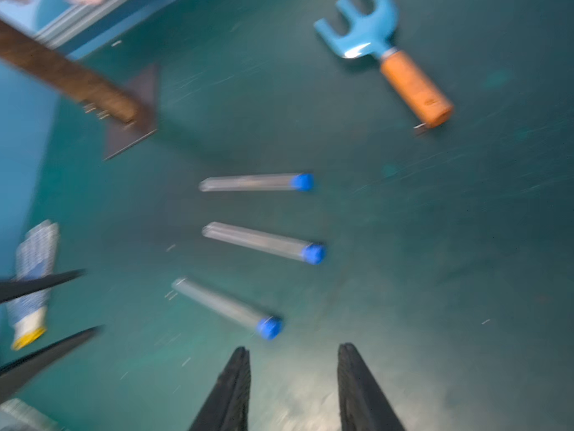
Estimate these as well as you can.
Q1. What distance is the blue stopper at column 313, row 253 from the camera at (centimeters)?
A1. 28.9

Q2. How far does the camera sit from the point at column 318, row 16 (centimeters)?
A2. 35.6

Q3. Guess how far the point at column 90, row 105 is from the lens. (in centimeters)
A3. 46.7

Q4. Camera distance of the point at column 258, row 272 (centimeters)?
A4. 32.1

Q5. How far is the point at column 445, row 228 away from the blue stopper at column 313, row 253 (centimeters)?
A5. 12.2

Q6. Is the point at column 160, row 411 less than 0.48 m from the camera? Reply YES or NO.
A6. YES

